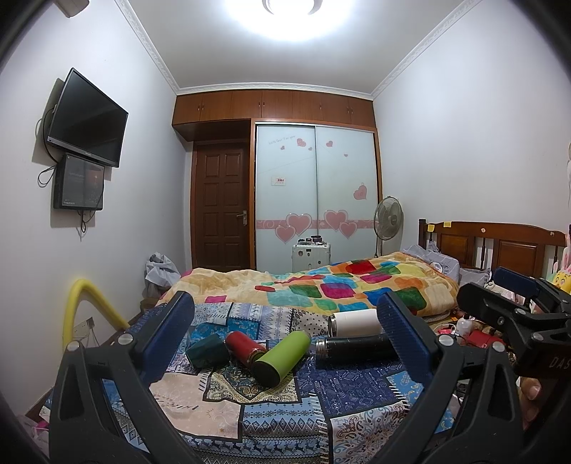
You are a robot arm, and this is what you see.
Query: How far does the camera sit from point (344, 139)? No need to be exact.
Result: Estimated at 241 centimetres.
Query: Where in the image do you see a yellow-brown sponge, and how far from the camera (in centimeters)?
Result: I don't see a yellow-brown sponge.
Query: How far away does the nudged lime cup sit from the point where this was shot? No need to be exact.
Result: I'd say 38 centimetres.
